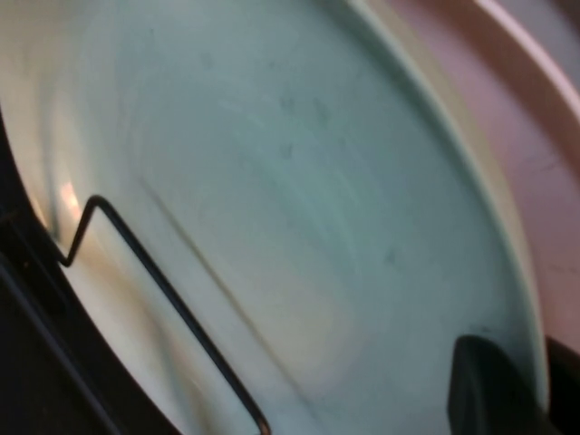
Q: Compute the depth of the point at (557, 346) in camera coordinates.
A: Roughly 4.2 inches.
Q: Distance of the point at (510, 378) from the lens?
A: Roughly 3.7 inches.
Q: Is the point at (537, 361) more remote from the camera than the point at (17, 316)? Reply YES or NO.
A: NO.
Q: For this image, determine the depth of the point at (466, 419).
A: Roughly 4.0 inches.
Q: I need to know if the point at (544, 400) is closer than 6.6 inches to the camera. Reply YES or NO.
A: YES.
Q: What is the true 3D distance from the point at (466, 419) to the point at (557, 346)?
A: Roughly 0.9 inches.
